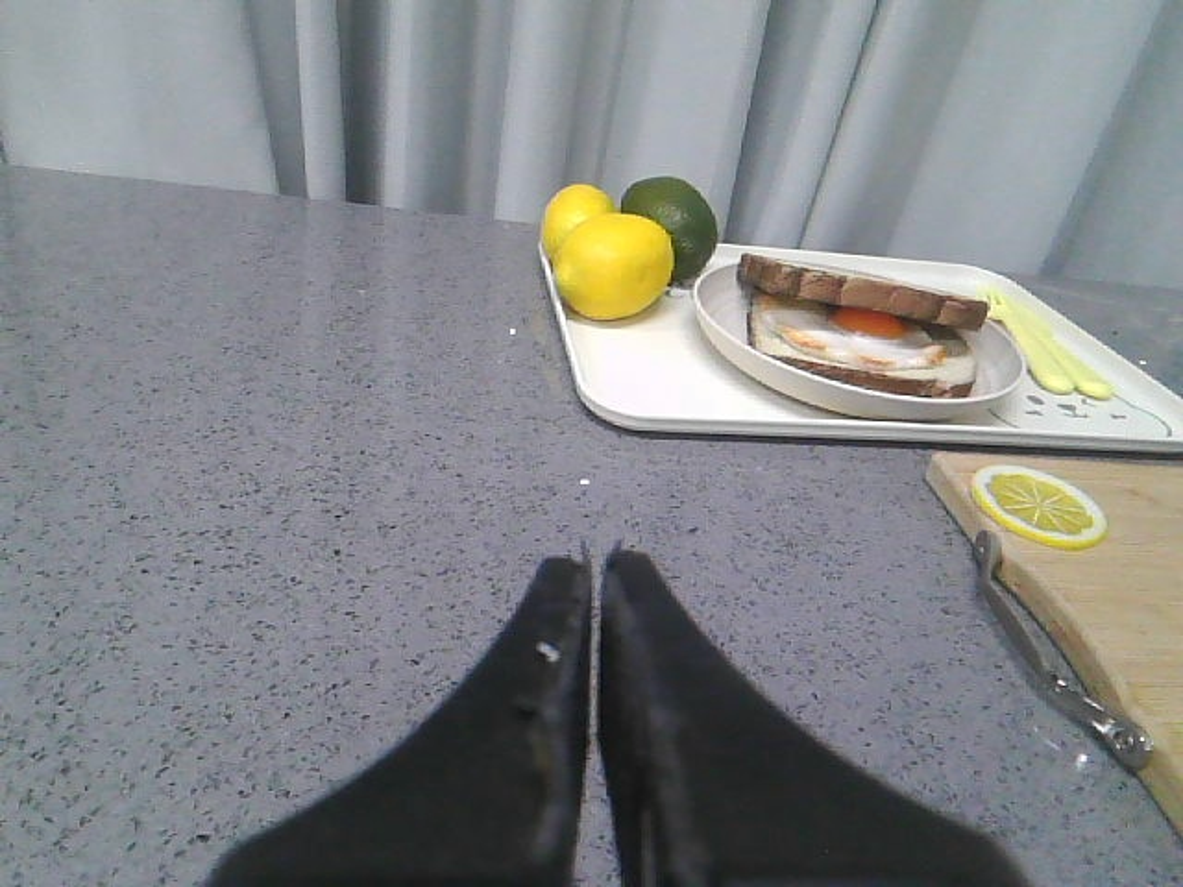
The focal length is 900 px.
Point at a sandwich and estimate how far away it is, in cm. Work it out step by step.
Location: (864, 331)
Edges: (749, 307), (972, 352)
Span in pixels = √((972 - 749)² + (352 - 307)²) = 227 px
Actual span ≈ 13.4 cm
Distance = focal length · actual span / span in pixels = 900 · 13.4 / 227 = 53.1 cm
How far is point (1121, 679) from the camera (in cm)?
32.2
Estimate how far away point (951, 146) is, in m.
0.763
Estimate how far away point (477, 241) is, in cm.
65.7
